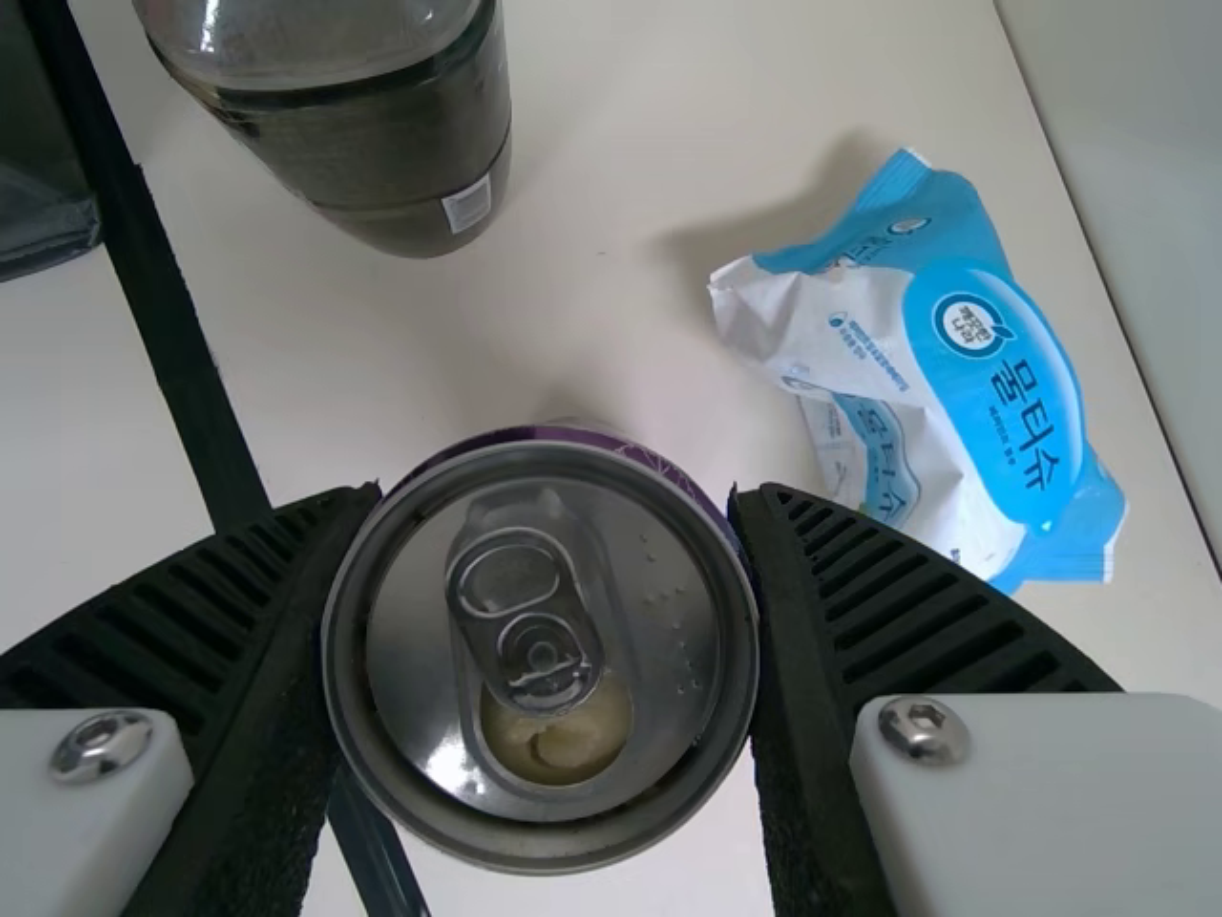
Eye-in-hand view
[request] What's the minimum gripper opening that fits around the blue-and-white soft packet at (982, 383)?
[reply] 8cm
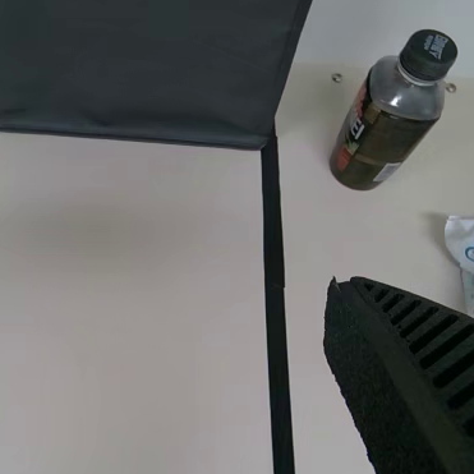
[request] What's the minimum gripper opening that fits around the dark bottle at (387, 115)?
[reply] 7cm
